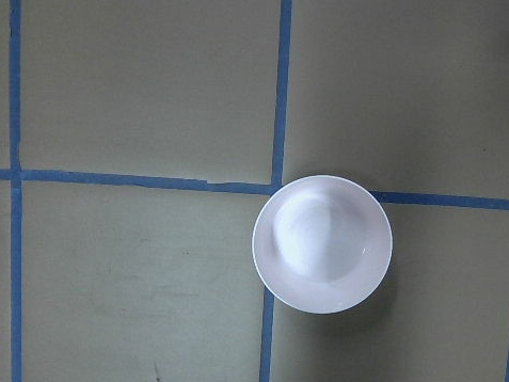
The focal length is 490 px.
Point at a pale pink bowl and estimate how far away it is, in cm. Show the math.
Location: (322, 243)
Endpoints: (252, 244), (393, 244)
Size in the image = 393 - 252 = 141 px
Physical size ≈ 12.1 cm
Distance = focal length * physical size / size in the image = 490 * 12.1 / 141 = 42.0 cm
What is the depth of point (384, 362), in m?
0.482
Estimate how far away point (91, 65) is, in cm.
44.5
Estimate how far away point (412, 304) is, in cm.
47.5
